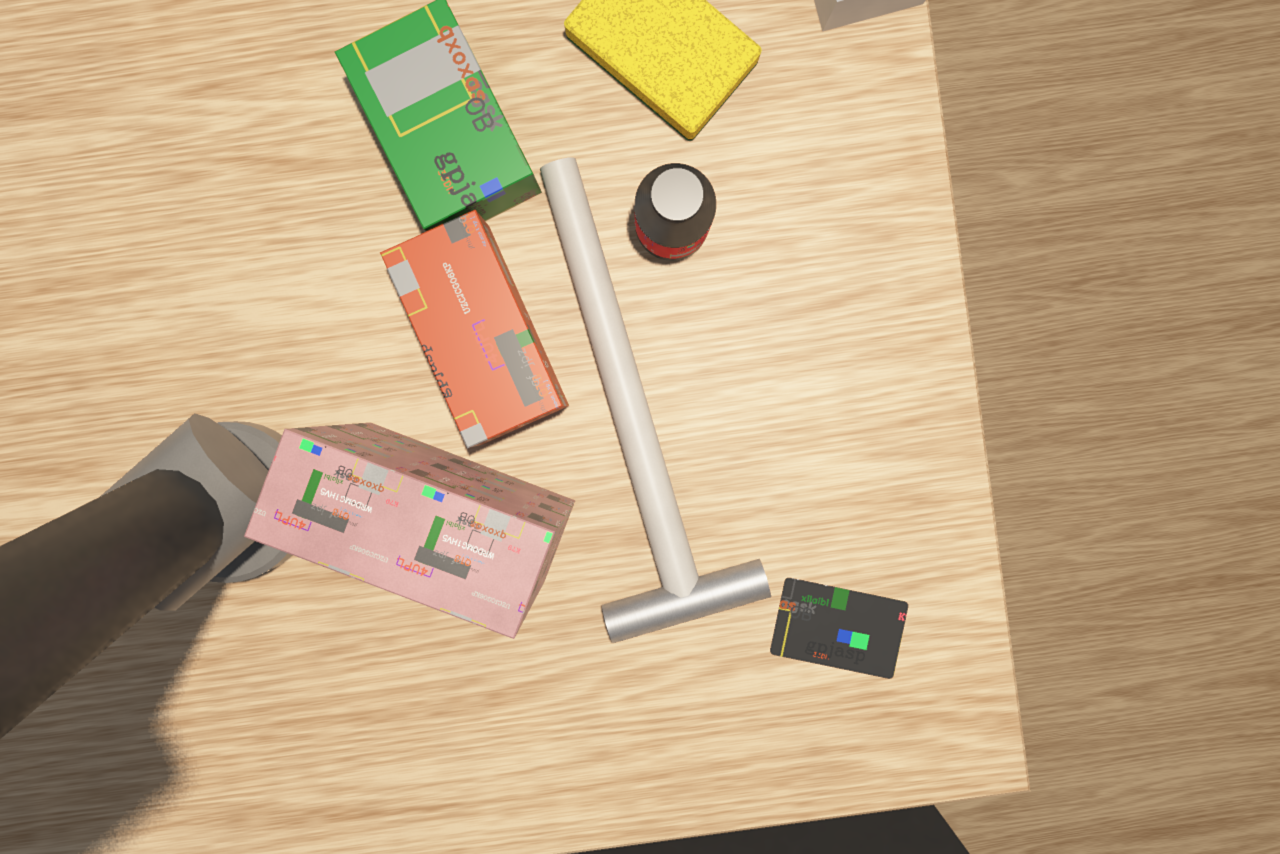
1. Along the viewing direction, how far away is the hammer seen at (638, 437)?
32.3 inches
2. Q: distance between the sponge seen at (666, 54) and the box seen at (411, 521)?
14.3 inches
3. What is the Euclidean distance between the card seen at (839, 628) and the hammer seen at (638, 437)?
7.5 inches
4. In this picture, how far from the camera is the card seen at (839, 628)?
33.4 inches
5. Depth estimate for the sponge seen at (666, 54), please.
31.9 inches
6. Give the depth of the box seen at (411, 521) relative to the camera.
25.2 inches
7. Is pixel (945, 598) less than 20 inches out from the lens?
no
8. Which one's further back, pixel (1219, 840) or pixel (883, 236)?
pixel (1219, 840)
